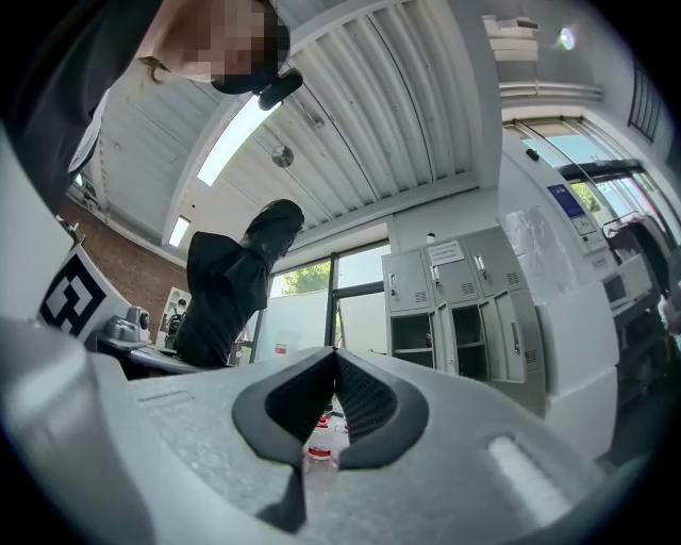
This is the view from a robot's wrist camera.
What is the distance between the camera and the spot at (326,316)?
Around 7.2 feet.

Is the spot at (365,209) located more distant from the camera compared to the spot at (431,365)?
Yes.

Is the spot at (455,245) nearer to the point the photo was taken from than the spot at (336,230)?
Yes.

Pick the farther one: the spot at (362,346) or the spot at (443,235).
The spot at (362,346).

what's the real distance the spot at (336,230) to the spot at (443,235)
Around 4.5 feet.

